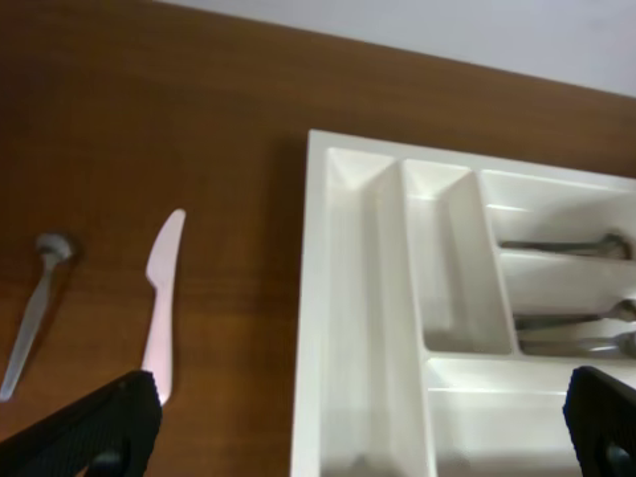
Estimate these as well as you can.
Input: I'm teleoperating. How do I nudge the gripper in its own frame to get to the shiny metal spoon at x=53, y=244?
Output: 256 mm left, 85 mm down, 240 mm forward.
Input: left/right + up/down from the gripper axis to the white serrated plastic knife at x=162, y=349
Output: 155 mm left, 147 mm down.
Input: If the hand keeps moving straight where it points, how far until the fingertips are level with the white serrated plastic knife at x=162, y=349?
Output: About 186 mm.
